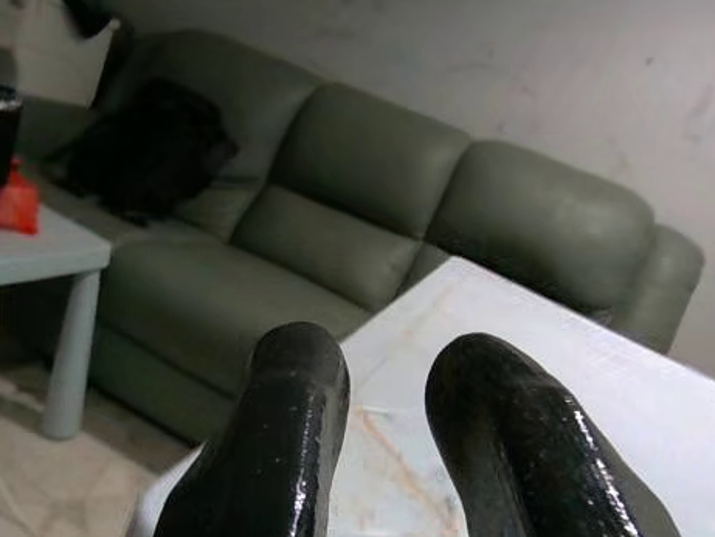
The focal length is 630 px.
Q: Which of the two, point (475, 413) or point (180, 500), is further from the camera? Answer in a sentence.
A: Between point (475, 413) and point (180, 500), the greater distance from the camera belongs to point (475, 413).
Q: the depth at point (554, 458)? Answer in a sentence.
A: The estimated depth of point (554, 458) from the camera is 66 mm.
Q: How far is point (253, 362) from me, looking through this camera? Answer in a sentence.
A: The range from the camera to point (253, 362) is 91 mm.
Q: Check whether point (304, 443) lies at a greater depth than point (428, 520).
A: No.
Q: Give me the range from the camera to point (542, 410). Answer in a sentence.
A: The estimated depth of point (542, 410) from the camera is 73 mm.
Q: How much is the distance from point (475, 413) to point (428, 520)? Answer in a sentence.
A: Measured in 3D, the distance from point (475, 413) to point (428, 520) is 251 mm.
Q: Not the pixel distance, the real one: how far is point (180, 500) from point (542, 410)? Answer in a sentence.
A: In the real scene, point (180, 500) and point (542, 410) are separated by 42 mm, point to point.
